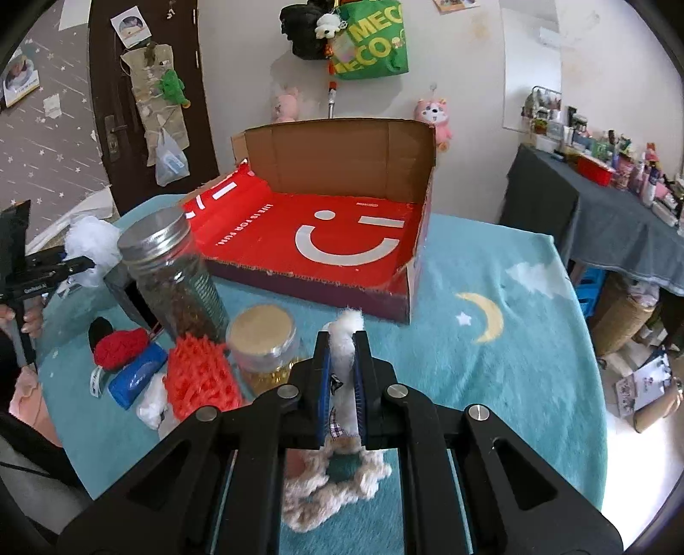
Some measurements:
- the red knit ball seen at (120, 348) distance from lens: 18.3 cm
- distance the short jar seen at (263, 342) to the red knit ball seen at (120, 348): 18.7 cm
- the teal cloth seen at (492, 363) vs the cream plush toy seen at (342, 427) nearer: the cream plush toy
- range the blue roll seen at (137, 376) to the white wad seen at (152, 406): 4.7 cm
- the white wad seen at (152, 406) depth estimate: 14.8 cm
